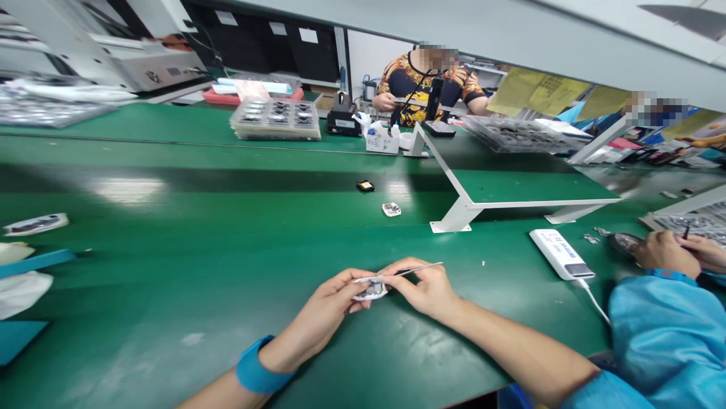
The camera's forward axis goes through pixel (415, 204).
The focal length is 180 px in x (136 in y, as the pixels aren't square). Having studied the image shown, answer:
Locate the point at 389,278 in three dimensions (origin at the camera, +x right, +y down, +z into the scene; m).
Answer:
(-0.035, 0.134, 0.246)

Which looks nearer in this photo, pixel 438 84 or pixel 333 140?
pixel 438 84

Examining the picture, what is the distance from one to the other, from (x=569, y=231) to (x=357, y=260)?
0.567 m

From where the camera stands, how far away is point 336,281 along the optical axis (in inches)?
10.09

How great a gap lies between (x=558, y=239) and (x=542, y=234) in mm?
40

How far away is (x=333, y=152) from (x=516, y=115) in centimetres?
63.4

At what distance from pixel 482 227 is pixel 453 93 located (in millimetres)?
978

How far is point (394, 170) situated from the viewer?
60.3cm

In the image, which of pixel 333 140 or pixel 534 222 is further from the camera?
pixel 333 140

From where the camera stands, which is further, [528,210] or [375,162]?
[375,162]

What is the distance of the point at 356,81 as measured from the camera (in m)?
2.152

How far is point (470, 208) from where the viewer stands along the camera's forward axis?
1.059ft

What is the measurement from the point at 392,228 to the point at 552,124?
0.945 meters

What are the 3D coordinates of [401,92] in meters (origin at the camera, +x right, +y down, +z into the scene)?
(-0.070, -0.776, 0.941)

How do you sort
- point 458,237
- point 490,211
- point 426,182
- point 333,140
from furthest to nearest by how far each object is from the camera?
point 333,140 → point 426,182 → point 490,211 → point 458,237

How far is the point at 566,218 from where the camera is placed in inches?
20.18

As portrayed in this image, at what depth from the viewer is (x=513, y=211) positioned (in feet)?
1.636

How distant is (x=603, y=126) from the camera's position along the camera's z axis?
3.110 ft

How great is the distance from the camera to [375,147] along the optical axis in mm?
629

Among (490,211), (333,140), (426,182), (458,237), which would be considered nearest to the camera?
(458,237)

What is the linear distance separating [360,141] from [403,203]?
414mm

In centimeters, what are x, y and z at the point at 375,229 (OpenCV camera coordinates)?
(-8.7, 7.4, 39.5)

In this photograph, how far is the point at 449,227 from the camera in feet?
1.291
